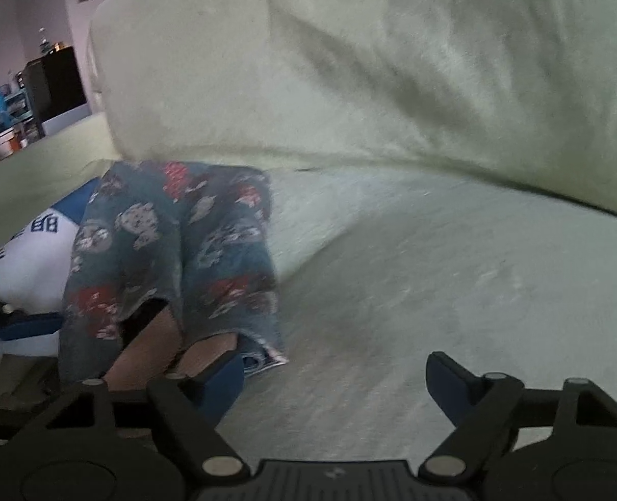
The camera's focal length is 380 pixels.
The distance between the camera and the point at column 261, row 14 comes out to 40.8 centimeters.
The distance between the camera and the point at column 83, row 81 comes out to 209.5 centimeters.
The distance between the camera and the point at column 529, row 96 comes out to 28.1 centimeters.
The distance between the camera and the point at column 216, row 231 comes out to 28.4 centimeters.
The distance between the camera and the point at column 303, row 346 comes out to 24.0 centimeters.
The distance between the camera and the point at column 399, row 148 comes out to 41.2 centimeters.
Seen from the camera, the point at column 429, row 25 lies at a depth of 31.0 centimeters.
